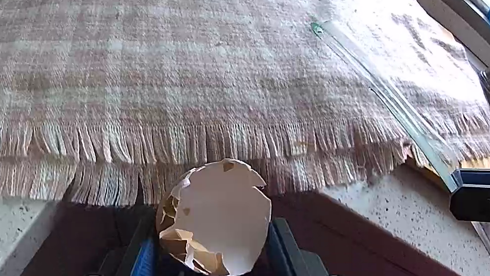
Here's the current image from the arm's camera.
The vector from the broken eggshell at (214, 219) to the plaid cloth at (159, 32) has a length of 17 cm.
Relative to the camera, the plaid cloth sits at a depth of 23 cm.
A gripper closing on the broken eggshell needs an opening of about 4 cm.
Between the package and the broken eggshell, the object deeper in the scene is the package.
